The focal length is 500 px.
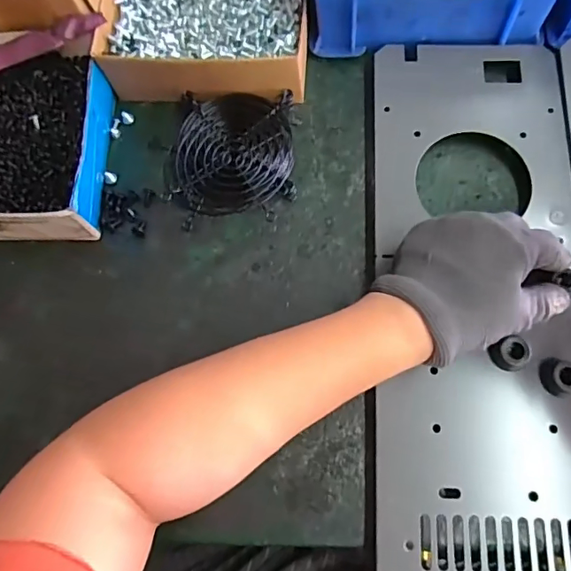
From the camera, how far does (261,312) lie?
14.67 inches

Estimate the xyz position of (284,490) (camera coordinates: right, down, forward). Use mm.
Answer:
(0, 135, 340)

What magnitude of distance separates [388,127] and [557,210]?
0.14 m

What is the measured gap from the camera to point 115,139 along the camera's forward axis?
16.60 inches

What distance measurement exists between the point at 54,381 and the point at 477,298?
29.3 centimetres

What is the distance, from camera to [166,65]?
39.0cm

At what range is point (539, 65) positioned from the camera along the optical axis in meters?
0.38

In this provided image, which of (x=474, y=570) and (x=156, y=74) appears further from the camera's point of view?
(x=156, y=74)

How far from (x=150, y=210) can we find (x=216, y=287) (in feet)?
0.28

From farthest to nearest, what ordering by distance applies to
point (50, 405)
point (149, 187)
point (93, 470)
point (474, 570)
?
point (149, 187) > point (50, 405) > point (474, 570) > point (93, 470)

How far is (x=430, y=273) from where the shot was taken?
0.957ft

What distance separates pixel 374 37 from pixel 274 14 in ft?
0.28

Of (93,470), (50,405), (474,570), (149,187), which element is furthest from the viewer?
(149,187)

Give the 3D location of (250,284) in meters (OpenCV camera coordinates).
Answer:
(-0.026, -0.002, 0.380)

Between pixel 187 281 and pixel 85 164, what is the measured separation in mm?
111

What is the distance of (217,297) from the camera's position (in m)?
0.38

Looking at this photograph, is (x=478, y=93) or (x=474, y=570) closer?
(x=474, y=570)

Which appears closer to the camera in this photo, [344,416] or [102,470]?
[102,470]

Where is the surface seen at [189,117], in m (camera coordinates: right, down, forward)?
(-0.075, -0.135, 0.397)

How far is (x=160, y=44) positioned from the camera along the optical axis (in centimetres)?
40.3

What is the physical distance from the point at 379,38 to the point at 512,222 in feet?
0.69

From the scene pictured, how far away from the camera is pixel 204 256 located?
1.274ft

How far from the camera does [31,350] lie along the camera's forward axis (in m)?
0.38
